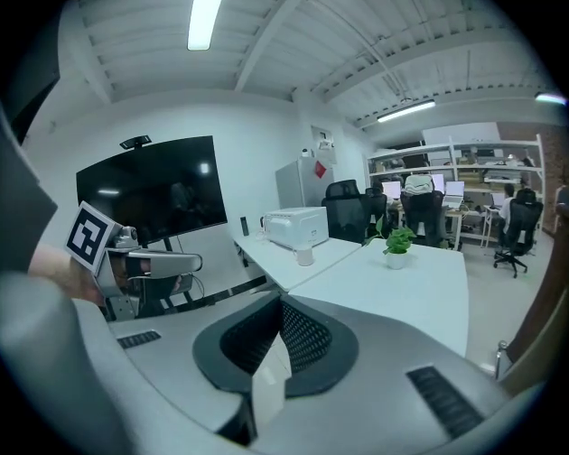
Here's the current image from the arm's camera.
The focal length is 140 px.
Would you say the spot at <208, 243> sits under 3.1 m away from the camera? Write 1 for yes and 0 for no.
1

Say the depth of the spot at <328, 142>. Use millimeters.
1911 mm

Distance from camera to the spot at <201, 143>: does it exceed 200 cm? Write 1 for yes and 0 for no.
0

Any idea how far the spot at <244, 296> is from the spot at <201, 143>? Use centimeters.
171.9 cm

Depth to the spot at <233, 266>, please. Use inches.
62.7 in

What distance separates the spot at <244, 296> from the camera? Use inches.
63.6 in

